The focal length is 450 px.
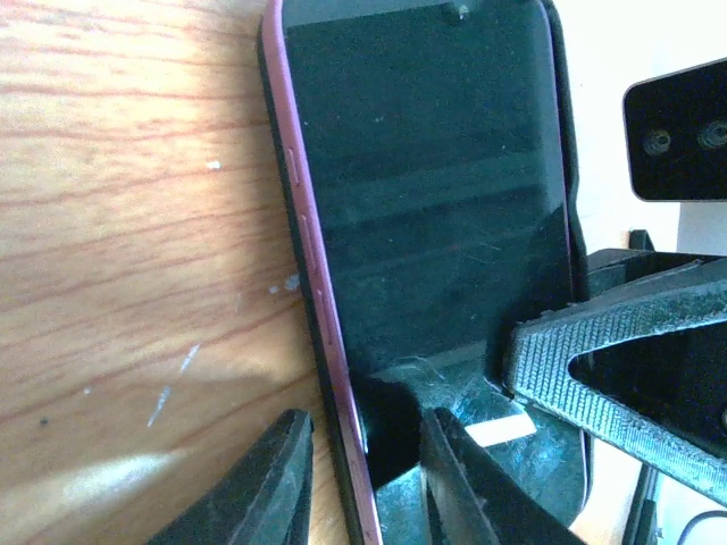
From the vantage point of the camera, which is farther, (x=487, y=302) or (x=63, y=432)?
(x=487, y=302)

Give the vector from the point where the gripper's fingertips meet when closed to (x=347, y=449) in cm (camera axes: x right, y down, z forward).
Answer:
(-0.4, 0.4, 0.4)

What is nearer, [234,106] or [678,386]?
[234,106]

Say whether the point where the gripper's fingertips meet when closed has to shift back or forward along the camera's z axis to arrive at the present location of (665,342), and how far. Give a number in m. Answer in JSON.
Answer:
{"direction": "forward", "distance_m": 0.034}

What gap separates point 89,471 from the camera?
6.6cm

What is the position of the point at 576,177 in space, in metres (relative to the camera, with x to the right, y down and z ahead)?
(0.057, -0.025, 0.116)

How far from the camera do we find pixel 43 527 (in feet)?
0.20

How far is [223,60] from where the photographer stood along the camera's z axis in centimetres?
8.3

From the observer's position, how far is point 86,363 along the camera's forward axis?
66 millimetres

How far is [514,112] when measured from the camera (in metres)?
0.10

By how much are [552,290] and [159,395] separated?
95mm

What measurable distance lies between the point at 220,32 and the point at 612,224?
1.159 ft

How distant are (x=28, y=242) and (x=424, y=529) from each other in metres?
0.10

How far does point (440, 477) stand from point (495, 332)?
0.04 metres

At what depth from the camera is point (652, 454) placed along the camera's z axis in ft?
0.36

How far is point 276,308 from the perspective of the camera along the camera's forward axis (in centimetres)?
9.4

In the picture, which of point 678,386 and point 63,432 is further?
point 678,386

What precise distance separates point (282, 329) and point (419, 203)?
0.131 feet

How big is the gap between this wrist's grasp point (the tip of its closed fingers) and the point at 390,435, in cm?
0.8

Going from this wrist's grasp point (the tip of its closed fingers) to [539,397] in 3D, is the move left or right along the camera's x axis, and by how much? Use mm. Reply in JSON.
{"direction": "right", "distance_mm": 41}

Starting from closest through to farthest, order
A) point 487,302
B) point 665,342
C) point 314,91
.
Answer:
point 314,91 → point 487,302 → point 665,342

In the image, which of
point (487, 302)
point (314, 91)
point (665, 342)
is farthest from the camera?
point (665, 342)

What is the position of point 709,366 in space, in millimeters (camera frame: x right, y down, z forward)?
(94, 25, 119)

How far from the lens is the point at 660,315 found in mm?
103

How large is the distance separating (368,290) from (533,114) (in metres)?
0.06

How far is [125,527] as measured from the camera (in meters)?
0.07

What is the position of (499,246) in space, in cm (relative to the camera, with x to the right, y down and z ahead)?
(3.4, -0.6, 10.7)
